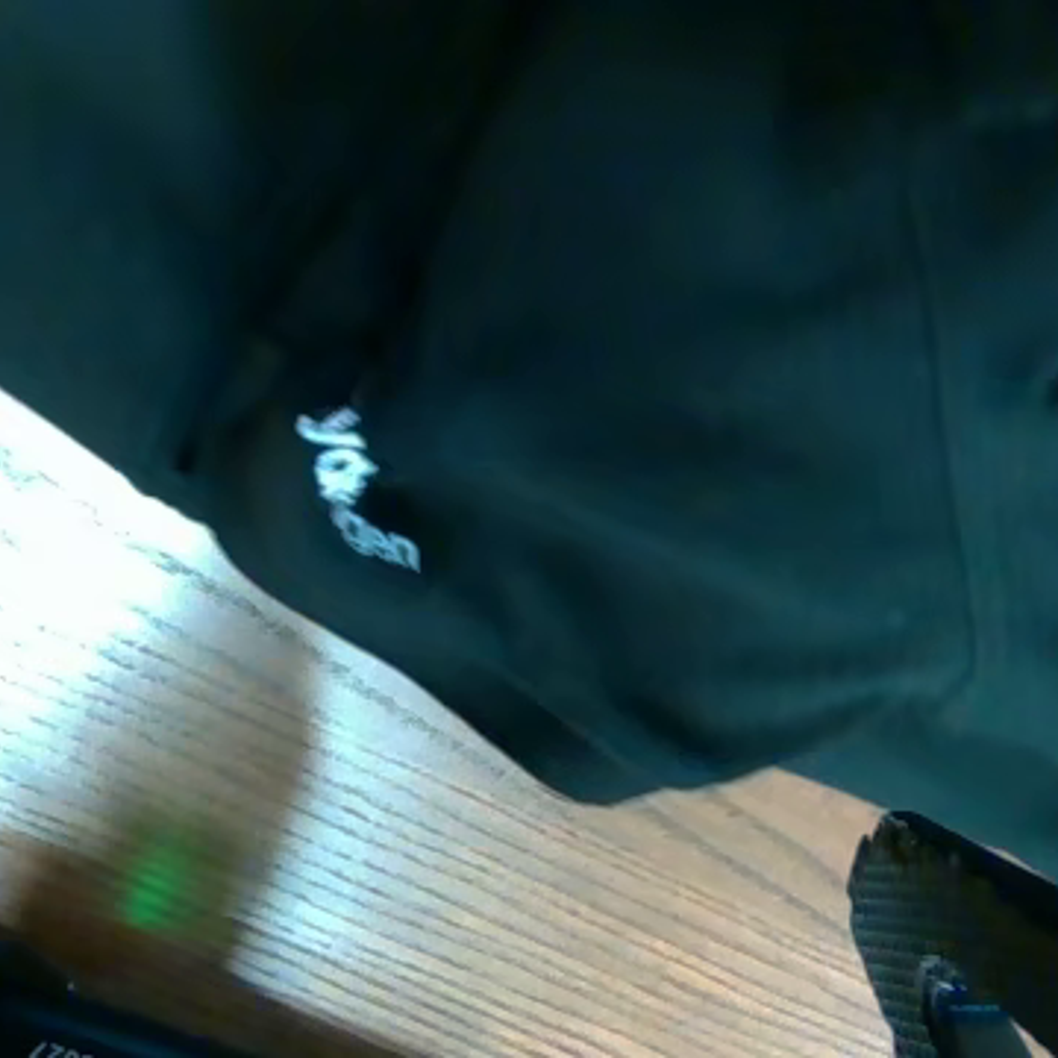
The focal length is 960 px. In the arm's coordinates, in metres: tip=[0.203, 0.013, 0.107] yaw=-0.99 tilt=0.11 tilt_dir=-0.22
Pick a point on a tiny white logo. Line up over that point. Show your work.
Tiny white logo: pixel (342, 468)
Going straight down, the gripper lands at: (357, 494)
Gap right in the image ≈ -0.003 m
Gap up in the image ≈ 0.006 m
Image right, in the arm's axes = (cos(yaw), sin(yaw)) = (cos(-0.99), sin(-0.99)) = (0.549, -0.836)
Image up, in the arm's axes = (-sin(yaw), cos(yaw)) = (0.836, 0.549)
Move = gap right × image right + gap up × image up = -0.003 × (0.549, -0.836) + 0.006 × (0.836, 0.549) = (0.003, 0.006) m
Goal = tip + move = (0.203, 0.013) + (0.003, 0.006) = (0.206, 0.019) m
Distance to move = √(0.003² + 0.006²) = 0.007 m
Already lined up (within 0.02 m)? 0.007 < 0.02, so yes
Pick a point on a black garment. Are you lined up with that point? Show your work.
Black garment: pixel (812, 324)
Going straight down, the gripper lands at: (357, 494)
Gap right in the image ≈ 0.093 m
Gap up in the image ≈ 0.035 m
Image right, in the arm's axes = (cos(yaw), sin(yaw)) = (cos(-0.99), sin(-0.99)) = (0.549, -0.836)
Image up, in the arm's axes = (-sin(yaw), cos(yaw)) = (0.836, 0.549)
Move = gap right × image right + gap up × image up = 0.093 × (0.549, -0.836) + 0.035 × (0.836, 0.549) = (0.080, -0.059) m
Goal = tip + move = (0.203, 0.013) + (0.080, -0.059) = (0.283, -0.046) m
Distance to move = √(0.080² + (-0.059)²) = 0.099 m
Lined up (within 0.02 m)? 0.099 ≥ 0.02, so no
